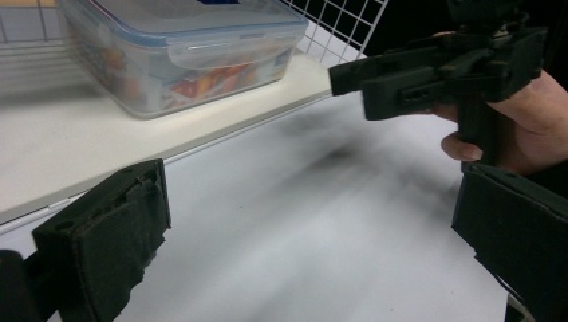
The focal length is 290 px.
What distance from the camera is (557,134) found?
195mm

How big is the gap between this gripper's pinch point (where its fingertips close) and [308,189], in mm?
132

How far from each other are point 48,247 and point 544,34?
0.252m

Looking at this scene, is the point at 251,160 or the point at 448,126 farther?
the point at 448,126

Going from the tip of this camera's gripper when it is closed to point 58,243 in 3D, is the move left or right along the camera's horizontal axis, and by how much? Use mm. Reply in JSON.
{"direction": "left", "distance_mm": 53}

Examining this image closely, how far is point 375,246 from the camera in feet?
0.728

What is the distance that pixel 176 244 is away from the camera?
17.2cm

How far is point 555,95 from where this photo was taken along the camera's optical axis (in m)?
0.189

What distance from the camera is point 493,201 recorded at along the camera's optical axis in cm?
7.4

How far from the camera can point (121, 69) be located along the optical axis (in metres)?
0.190

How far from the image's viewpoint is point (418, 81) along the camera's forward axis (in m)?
0.168

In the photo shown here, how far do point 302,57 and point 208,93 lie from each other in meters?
0.196

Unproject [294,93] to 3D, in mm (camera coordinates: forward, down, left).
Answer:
(321, -74, -13)

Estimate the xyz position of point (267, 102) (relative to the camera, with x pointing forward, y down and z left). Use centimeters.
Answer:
(29.1, -5.8, 1.5)

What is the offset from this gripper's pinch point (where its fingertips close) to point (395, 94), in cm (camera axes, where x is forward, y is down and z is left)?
(5.2, -4.4, -5.4)

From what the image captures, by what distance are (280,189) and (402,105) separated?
111mm

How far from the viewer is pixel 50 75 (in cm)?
21.7

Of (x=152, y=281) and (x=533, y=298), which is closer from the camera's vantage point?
(x=533, y=298)

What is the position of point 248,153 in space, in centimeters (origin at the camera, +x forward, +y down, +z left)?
(25.0, -0.6, 2.9)

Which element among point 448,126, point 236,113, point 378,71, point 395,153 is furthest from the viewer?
point 448,126

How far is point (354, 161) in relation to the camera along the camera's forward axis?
0.958 feet

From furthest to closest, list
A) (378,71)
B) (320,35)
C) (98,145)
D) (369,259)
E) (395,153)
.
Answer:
(320,35) → (395,153) → (378,71) → (369,259) → (98,145)

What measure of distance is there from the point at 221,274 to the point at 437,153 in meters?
0.311

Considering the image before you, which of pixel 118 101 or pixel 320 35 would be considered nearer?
pixel 118 101

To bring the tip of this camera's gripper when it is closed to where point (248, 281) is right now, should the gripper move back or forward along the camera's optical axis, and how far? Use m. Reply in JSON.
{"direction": "forward", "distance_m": 0.058}

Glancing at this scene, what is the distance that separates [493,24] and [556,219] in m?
0.176

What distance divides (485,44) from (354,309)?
0.183 meters
